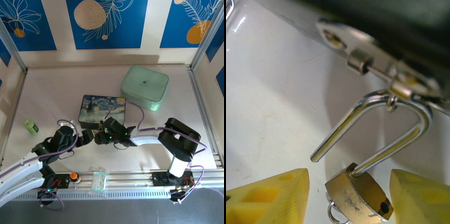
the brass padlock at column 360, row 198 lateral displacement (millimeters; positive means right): +5
